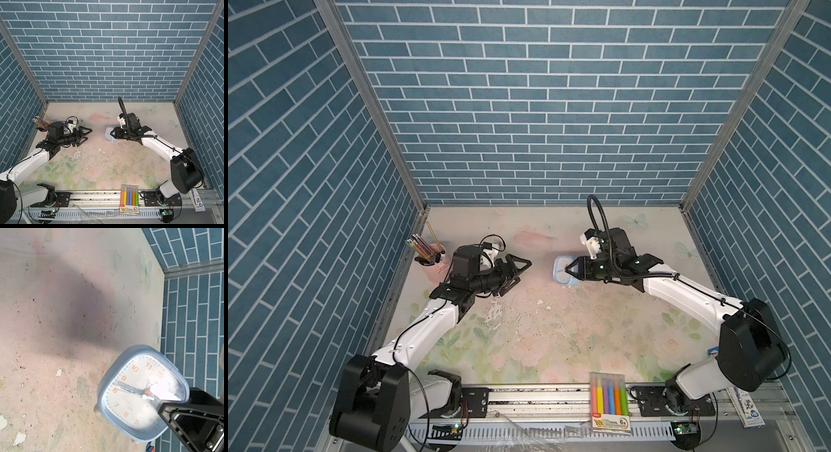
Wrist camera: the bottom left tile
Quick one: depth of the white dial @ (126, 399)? Roughly 0.221 metres.
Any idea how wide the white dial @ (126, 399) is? 0.077 metres
